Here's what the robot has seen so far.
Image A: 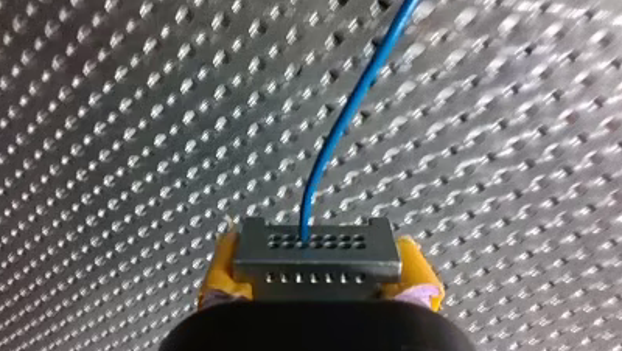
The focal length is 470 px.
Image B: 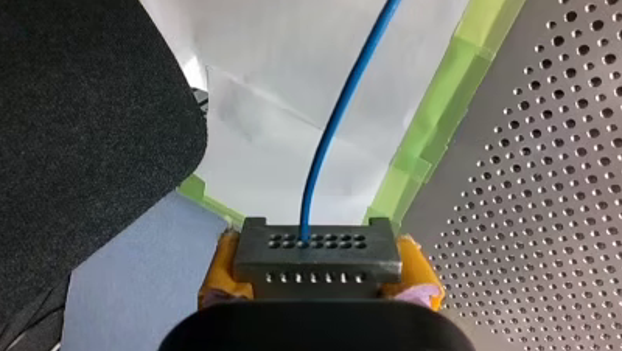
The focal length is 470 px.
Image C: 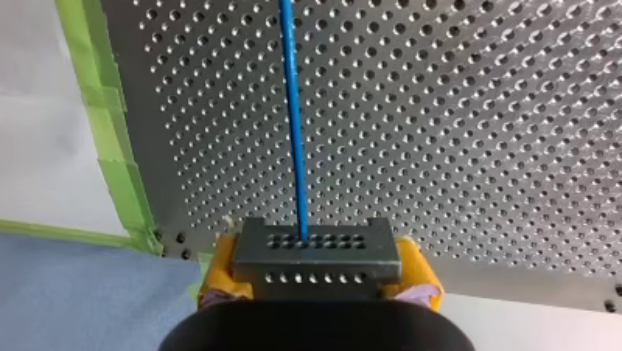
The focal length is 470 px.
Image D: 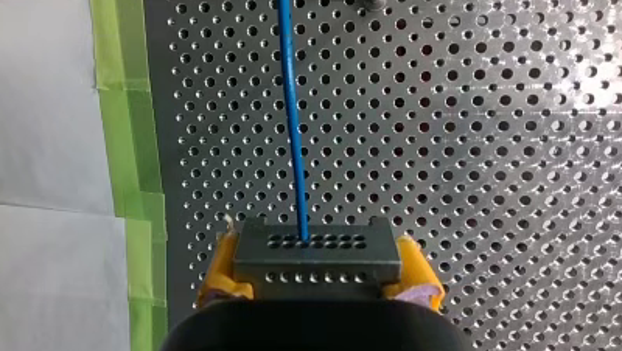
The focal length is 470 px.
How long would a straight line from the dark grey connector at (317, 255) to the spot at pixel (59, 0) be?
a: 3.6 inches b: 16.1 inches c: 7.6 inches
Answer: b
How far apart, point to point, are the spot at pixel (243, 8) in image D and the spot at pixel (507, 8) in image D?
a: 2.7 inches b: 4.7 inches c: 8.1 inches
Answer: c
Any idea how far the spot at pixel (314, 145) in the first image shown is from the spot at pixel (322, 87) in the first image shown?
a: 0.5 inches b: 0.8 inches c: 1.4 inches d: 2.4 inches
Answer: c
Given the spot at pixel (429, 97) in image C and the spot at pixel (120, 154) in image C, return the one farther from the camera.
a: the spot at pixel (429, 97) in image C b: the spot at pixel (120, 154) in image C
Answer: b
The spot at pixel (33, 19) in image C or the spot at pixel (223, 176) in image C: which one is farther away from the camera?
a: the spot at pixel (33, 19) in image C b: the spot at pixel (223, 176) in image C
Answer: b
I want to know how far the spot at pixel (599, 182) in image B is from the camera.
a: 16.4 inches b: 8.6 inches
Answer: a
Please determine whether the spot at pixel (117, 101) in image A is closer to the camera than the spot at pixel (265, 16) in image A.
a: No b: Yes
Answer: a
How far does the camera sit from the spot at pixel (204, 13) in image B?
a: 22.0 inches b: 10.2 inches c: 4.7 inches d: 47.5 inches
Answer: a
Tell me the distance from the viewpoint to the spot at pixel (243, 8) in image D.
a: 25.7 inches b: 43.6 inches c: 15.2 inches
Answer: c
